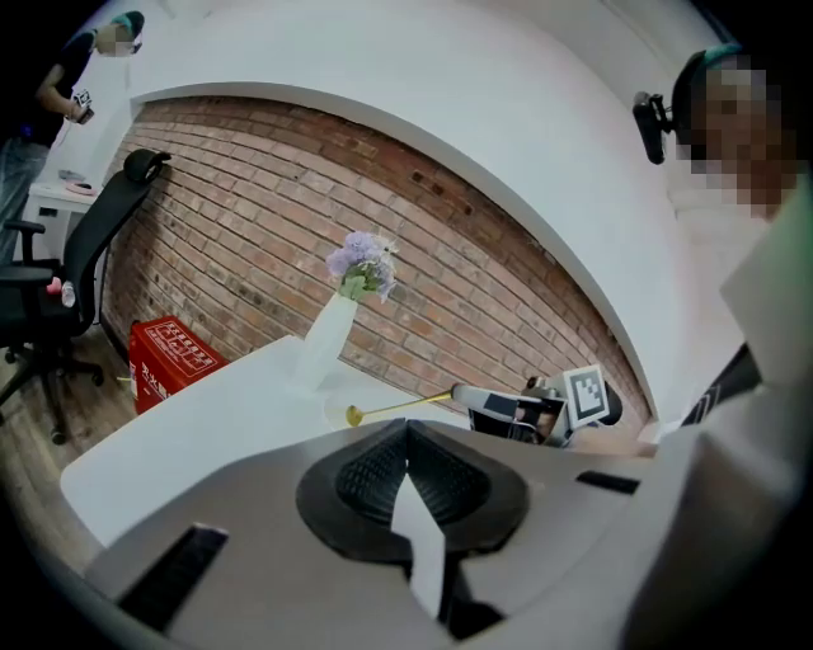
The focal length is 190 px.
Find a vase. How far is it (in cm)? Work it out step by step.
Pixel: (328, 333)
Edges: (307, 334), (341, 351)
Size in pixels = sqrt((341 - 307)^2 + (351 - 334)^2) = 38 px
Physical size ≈ 7.5 cm
Distance from the camera = focal length * physical size / size in pixels = 190 * 7.5 / 38 = 37.5 cm
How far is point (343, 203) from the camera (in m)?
0.515
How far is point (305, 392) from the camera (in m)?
0.364
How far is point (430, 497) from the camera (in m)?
0.081
